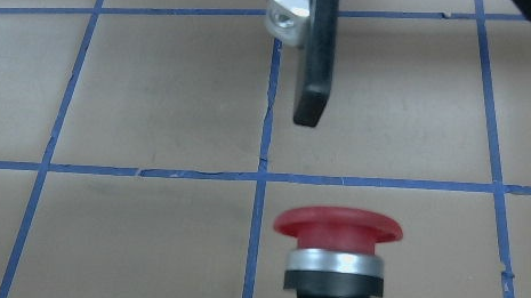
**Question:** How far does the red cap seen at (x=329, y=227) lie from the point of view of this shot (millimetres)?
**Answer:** 144mm.

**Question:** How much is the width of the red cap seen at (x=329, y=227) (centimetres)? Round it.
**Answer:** 1cm.

